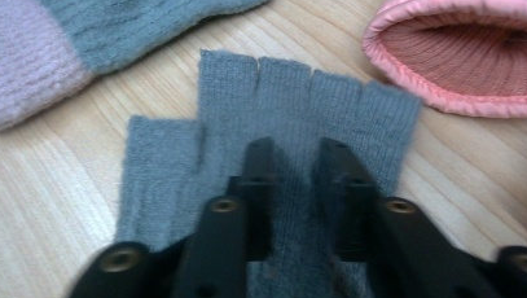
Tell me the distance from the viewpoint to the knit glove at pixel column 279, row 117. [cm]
10.0 centimeters
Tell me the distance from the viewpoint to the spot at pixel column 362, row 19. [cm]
14.8 centimeters
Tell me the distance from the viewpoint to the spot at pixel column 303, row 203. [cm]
9.0 centimeters
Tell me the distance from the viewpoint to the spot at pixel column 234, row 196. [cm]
7.2 centimeters
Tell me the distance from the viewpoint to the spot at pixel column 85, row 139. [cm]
12.7 centimeters
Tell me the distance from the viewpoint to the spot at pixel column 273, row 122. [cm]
9.9 centimeters
